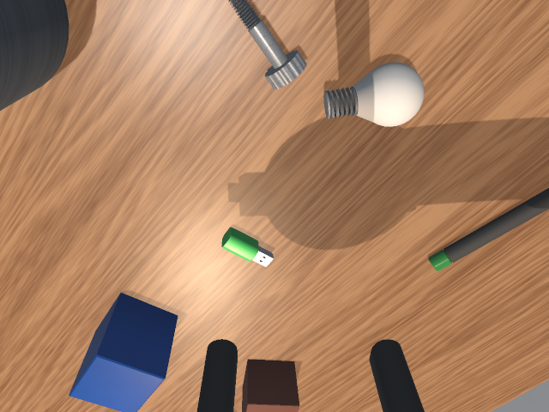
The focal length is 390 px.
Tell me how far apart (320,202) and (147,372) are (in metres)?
0.142

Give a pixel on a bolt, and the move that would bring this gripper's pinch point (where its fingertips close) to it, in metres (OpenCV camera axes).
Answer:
(269,46), offset (-0.013, -0.126, 0.025)

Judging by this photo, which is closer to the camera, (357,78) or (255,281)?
(357,78)

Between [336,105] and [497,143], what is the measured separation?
10.4 centimetres

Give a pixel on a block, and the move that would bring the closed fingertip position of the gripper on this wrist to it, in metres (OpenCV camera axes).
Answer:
(126, 355), offset (-0.098, 0.032, 0.081)

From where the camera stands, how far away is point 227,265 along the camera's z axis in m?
0.256

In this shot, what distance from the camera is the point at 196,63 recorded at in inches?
7.46

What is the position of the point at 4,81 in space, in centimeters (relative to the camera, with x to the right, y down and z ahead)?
(-9.5, -4.4, 13.7)

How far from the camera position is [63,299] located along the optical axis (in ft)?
0.865

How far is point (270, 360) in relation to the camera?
30.7 cm

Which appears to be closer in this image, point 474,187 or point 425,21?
point 425,21

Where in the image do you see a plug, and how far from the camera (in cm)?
[245, 247], 23.3 cm

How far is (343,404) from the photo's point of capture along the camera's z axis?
34.6 cm

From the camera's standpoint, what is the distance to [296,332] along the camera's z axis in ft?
0.963

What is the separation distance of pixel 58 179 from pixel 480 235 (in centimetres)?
25.2

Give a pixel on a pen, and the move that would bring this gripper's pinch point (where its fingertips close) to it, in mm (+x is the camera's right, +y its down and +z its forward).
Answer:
(491,231), offset (123, -40, 93)

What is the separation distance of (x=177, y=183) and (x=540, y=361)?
332 mm

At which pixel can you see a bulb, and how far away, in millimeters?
[379, 96], 176 millimeters

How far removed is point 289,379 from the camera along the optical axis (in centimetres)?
29.6

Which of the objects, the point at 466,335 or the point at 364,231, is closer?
the point at 364,231

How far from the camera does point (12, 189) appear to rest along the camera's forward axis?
0.219 metres

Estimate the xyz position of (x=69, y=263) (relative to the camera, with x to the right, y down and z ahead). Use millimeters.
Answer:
(-130, 37, 248)
